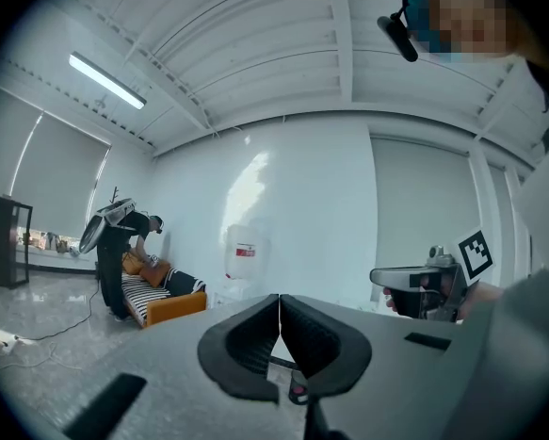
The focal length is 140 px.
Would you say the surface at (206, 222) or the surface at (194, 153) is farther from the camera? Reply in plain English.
Depth comparison of the surface at (206, 222) and the surface at (194, 153): the farther is the surface at (194, 153).
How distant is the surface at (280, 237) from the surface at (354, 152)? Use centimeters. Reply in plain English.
In the real scene, the surface at (354, 152) and the surface at (280, 237) are separated by 113 cm, point to point.
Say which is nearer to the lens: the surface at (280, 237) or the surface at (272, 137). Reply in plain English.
Between the surface at (280, 237) and the surface at (272, 137), the one that comes first in depth is the surface at (280, 237).
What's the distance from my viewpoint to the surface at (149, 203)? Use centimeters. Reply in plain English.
The surface at (149, 203) is at a depth of 236 cm.
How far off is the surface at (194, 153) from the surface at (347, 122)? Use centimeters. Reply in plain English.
The straight-line distance between the surface at (347, 122) and the surface at (194, 153) is 231 cm.
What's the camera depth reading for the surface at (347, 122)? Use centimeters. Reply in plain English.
The distance between the lens and the surface at (347, 122) is 131 cm.
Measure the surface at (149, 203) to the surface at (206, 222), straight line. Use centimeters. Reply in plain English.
The direct distance between the surface at (149, 203) and the surface at (206, 222) works out to 188 cm.
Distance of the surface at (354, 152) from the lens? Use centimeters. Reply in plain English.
Seen from the camera, the surface at (354, 152) lies at a depth of 123 cm.
